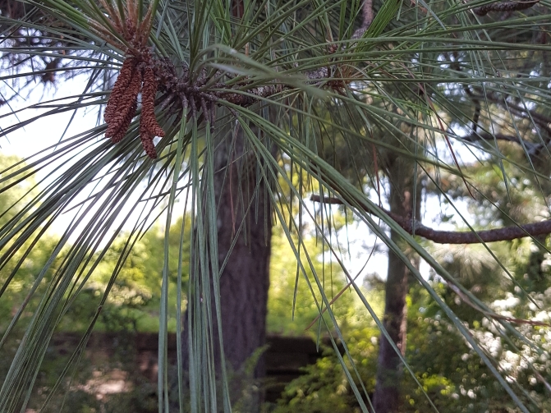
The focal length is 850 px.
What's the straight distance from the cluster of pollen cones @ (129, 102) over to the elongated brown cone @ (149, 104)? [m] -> It's about 0.008 m.
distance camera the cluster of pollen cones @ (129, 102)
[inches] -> About 12.2 in.
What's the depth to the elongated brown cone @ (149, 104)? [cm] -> 31.5 cm from the camera.
